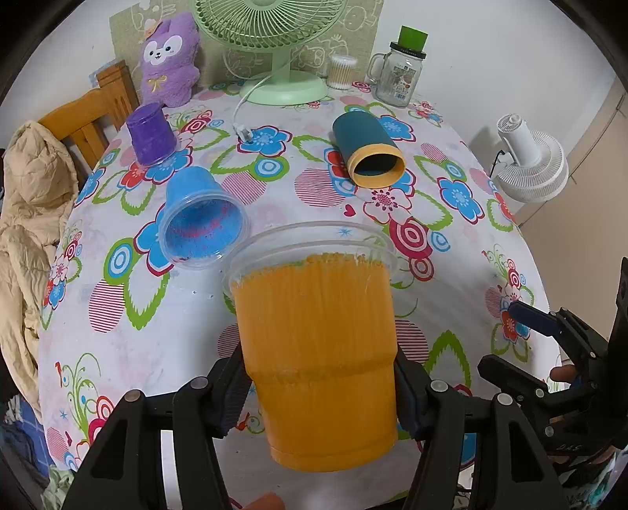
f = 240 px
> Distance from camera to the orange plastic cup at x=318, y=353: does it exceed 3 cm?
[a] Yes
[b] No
[a] Yes
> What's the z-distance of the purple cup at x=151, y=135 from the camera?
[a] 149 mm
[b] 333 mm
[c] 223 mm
[c] 223 mm
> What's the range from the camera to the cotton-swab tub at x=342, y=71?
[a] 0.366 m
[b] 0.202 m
[a] 0.366 m
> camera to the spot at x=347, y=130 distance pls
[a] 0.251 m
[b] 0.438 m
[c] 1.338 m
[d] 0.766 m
[a] 0.251 m
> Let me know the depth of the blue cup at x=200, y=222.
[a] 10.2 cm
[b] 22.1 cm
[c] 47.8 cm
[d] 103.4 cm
[b] 22.1 cm
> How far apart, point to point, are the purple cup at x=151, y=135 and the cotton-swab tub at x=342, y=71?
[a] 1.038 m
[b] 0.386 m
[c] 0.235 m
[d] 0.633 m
[b] 0.386 m
